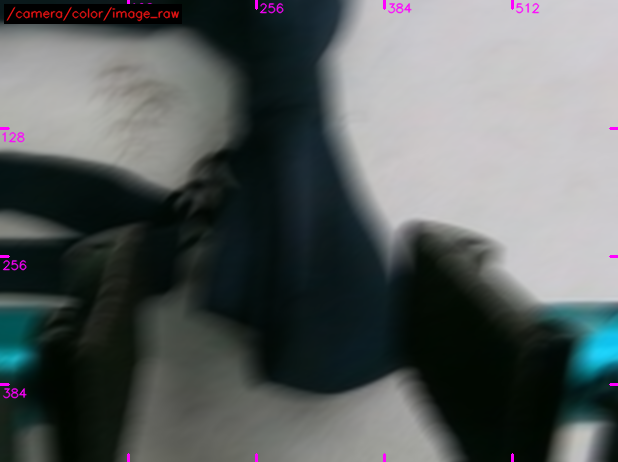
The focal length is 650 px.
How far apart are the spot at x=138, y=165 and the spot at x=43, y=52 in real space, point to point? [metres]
0.034
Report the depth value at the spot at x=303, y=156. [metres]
0.117
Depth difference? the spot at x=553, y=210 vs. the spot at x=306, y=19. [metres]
0.040
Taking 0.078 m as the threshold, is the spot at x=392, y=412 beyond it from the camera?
yes
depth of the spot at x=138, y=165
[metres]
0.135
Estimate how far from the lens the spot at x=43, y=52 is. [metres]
0.138
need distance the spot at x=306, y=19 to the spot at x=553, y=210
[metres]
0.082
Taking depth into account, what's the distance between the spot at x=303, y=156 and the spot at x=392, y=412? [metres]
0.056
